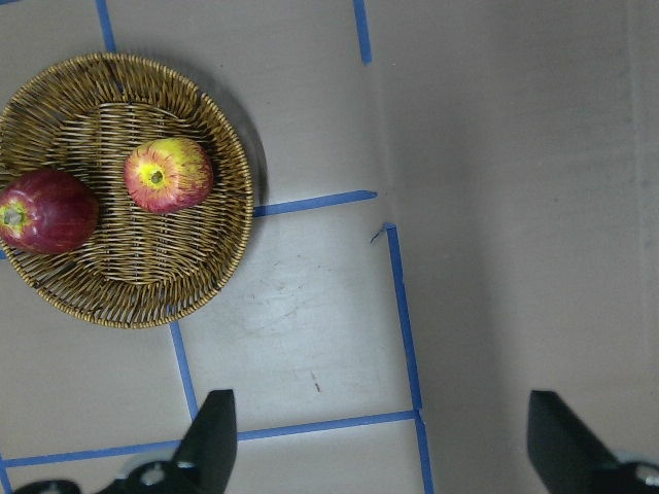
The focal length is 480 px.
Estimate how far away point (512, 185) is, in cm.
45.3
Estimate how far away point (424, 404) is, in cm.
49.6
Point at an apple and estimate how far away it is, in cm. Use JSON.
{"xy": [168, 172], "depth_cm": 39.4}
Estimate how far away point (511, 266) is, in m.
0.47
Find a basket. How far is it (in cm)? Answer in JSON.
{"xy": [147, 268], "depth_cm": 47.5}
